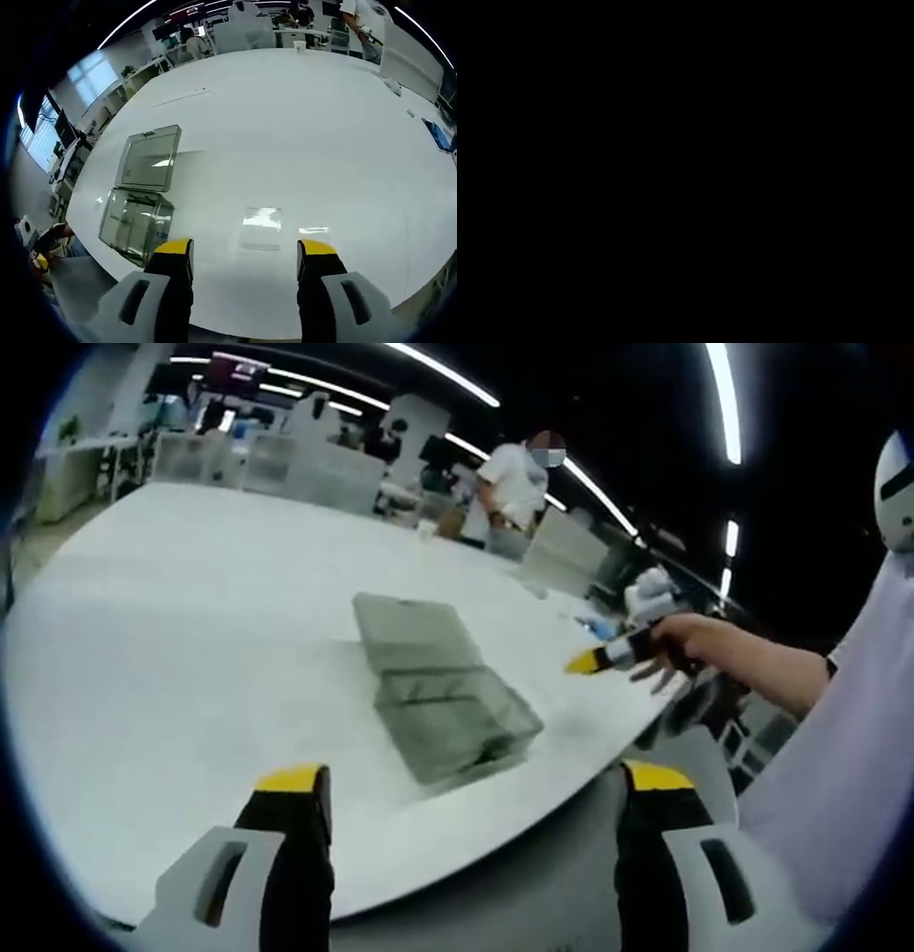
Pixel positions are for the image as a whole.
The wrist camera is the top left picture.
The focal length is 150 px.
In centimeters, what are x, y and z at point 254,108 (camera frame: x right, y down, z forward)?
(3.5, -15.9, 33.5)

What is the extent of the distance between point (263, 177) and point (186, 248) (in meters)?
0.171

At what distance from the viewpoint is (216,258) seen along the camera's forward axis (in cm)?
18.1

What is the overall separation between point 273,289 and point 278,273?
2.2 centimetres

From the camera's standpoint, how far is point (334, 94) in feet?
1.063

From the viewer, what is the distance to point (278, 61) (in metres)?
0.515

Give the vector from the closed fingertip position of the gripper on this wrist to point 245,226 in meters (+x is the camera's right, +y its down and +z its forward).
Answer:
(-0.003, 0.016, 0.071)

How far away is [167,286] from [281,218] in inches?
6.75

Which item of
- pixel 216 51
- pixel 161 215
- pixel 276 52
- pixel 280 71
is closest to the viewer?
pixel 161 215

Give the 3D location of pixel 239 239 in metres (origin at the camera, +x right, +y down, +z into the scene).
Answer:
(0.000, 0.087, 0.190)

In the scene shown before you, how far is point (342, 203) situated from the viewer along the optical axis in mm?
180

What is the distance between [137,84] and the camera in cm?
253.0

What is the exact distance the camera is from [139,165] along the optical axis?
0.818 feet

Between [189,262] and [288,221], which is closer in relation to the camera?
[189,262]

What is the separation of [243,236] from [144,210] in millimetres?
199

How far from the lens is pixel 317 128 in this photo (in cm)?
26.4

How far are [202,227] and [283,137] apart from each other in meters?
0.211

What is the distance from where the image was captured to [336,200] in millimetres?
187

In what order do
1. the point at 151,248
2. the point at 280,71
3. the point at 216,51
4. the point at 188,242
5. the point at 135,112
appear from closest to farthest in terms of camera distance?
1. the point at 188,242
2. the point at 151,248
3. the point at 280,71
4. the point at 135,112
5. the point at 216,51

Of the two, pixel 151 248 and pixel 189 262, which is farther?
pixel 151 248

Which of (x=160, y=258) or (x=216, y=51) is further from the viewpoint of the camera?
(x=216, y=51)

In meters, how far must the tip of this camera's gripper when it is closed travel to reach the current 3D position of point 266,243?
0.067

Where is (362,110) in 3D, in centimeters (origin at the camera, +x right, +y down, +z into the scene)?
(32.2, -16.7, 27.1)

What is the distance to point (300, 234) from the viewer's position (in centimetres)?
17.5

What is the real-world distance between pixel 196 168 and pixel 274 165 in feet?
0.455

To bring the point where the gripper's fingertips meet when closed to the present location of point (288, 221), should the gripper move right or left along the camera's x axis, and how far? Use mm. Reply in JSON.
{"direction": "right", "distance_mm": 55}

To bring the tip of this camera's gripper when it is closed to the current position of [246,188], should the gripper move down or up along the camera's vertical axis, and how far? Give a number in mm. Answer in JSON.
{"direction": "up", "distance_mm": 34}
